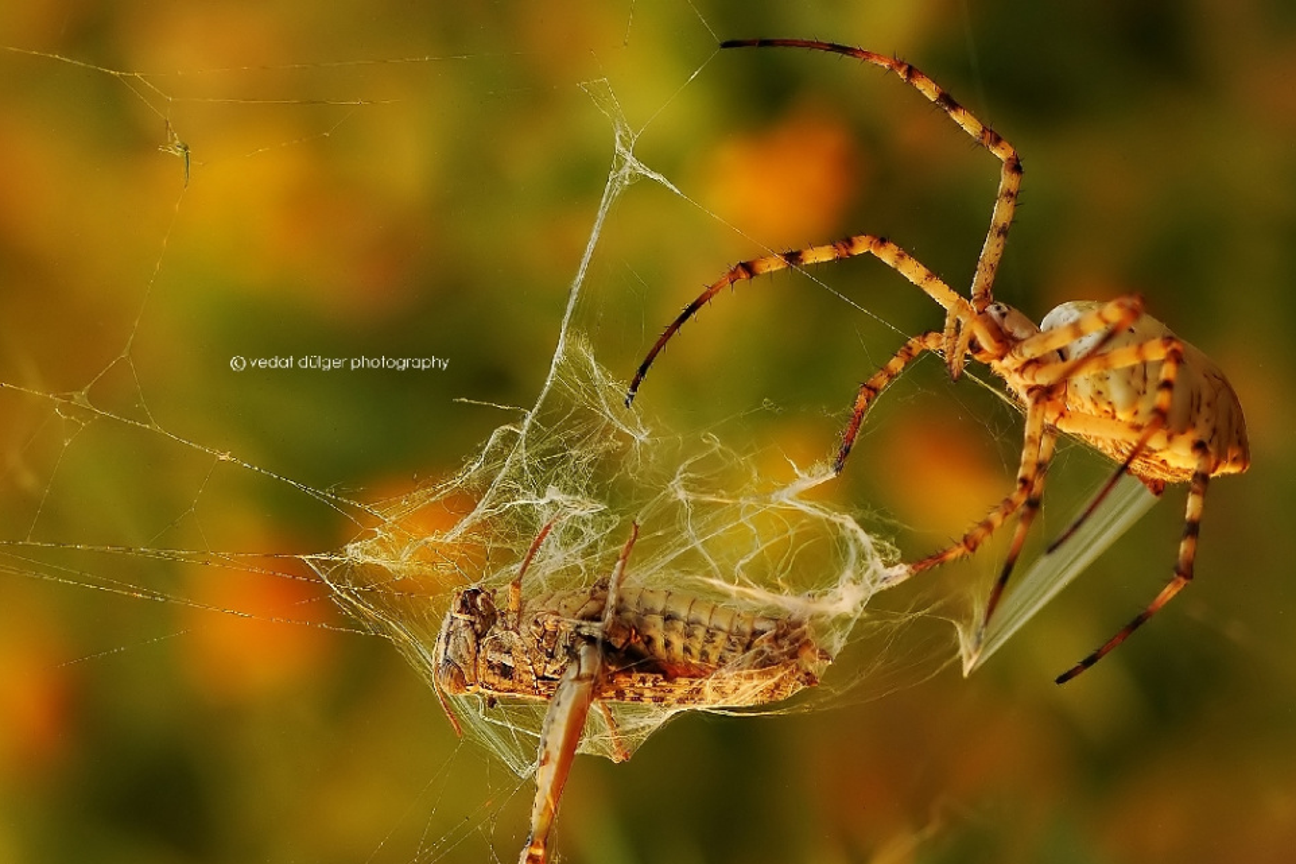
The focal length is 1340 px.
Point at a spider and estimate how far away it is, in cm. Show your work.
Location: (1039, 371)
Endpoints: (726, 47), (1201, 504)
Span in pixels = √((1201 − 726)² + (504 − 47)²) = 659 px
Actual span ≈ 4.6 cm
Depth = focal length × actual span / span in pixels = 1340 × 4.6 / 659 = 9.4 cm
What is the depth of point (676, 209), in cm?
10.9
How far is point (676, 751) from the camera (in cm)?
11.4
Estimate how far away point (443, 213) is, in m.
0.108
